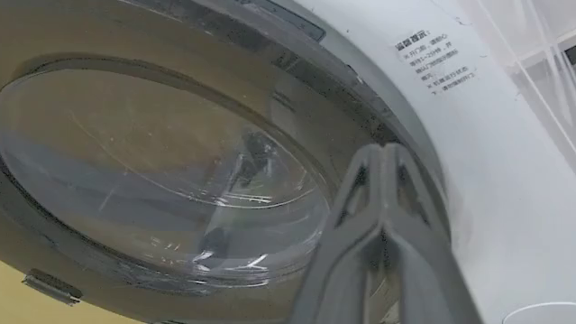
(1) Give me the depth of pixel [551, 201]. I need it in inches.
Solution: Around 13in.
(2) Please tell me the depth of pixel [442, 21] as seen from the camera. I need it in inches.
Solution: Somewhere near 9in.
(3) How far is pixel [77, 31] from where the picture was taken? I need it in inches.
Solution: 11in or so.
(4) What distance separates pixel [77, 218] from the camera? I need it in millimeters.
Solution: It's roughly 519mm from the lens.
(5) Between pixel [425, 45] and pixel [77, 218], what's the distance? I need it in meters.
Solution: Around 0.42m.
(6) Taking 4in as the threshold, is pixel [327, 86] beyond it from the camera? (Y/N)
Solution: Y
